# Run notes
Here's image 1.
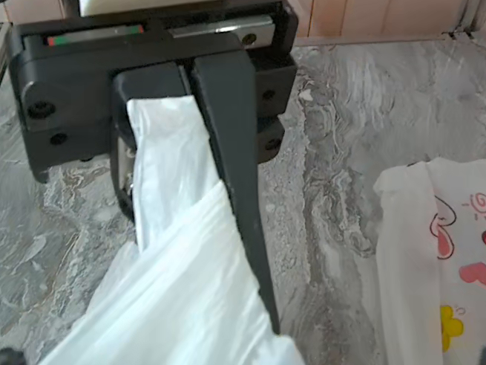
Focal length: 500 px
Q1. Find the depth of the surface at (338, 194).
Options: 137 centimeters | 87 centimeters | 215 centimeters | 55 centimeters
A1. 55 centimeters

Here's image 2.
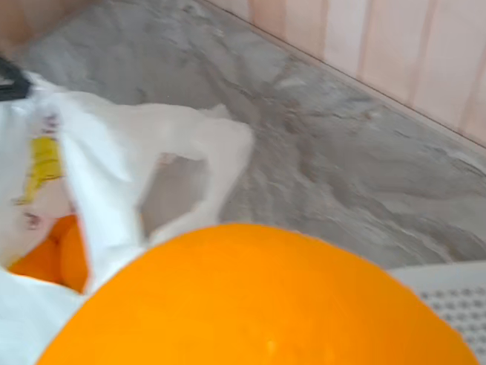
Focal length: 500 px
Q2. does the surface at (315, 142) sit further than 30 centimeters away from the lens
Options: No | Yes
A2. Yes

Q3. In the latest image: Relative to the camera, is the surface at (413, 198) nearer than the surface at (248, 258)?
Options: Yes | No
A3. No

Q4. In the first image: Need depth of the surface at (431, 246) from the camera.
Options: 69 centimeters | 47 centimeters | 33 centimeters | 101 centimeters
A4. 47 centimeters

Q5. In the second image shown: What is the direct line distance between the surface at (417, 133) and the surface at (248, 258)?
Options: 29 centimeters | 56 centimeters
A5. 56 centimeters

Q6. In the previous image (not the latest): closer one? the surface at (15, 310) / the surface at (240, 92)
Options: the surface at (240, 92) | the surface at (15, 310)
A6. the surface at (240, 92)

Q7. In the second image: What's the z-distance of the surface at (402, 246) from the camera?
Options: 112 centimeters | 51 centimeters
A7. 51 centimeters

